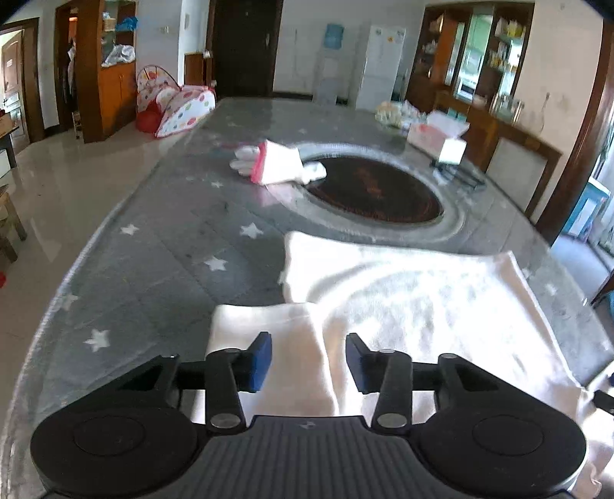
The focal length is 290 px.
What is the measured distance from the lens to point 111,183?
64.06 inches

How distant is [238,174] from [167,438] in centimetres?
37.3

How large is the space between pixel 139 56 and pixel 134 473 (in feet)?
12.91

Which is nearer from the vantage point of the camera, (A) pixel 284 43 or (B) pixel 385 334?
(B) pixel 385 334

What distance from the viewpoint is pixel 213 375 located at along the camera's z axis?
8.1 centimetres

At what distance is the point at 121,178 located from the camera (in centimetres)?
168.5

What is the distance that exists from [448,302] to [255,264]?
7.07 inches

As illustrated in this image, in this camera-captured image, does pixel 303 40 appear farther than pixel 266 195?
Yes

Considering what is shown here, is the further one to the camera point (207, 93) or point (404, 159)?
point (207, 93)

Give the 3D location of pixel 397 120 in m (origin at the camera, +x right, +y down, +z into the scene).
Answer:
(0.254, -0.430, 0.717)

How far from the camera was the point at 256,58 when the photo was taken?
129.04 inches

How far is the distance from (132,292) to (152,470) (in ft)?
0.69

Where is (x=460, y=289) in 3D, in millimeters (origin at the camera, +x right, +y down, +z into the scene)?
(149, 19, 253)

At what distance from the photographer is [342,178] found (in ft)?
1.33

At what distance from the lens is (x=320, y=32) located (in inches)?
117.70

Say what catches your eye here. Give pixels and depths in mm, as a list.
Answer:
- white garment (403, 299): 234 mm
- grey star-patterned table (161, 246): 255 mm
- dark round inset (372, 190): 392 mm

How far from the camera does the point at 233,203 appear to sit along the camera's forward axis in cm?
31.9

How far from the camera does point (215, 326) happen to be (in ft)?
0.62
